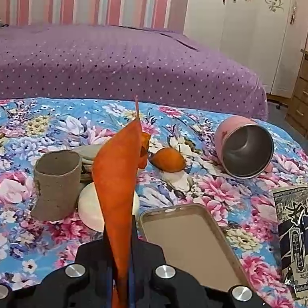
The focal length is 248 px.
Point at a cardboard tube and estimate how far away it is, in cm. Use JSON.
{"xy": [56, 189], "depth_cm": 20.5}
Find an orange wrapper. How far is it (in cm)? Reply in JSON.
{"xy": [120, 185], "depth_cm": 8.9}
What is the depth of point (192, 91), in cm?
95.2
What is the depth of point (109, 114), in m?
0.385
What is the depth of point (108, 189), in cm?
9.0
